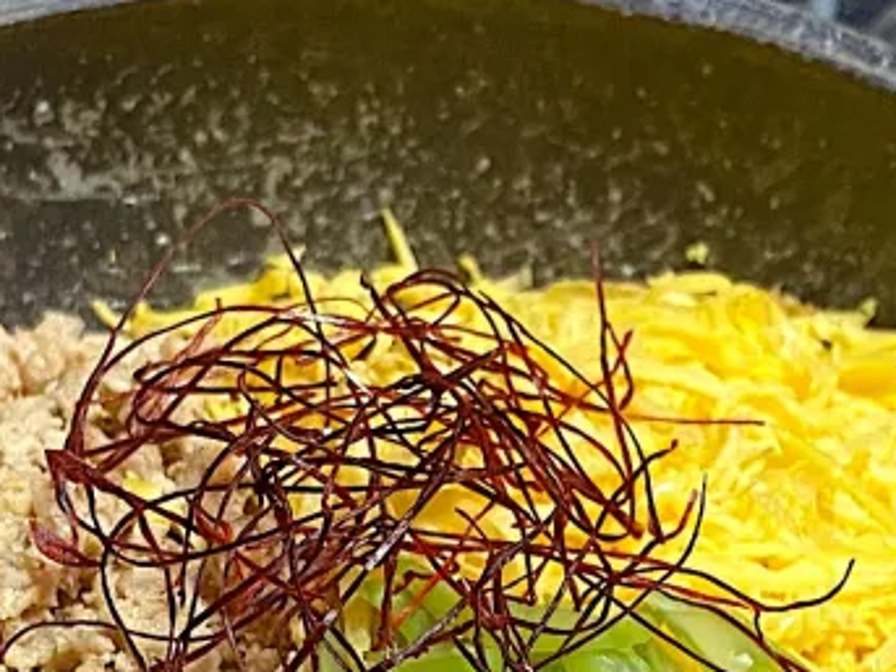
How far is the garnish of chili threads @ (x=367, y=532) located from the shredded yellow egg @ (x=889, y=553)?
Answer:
approximately 5.1 centimeters
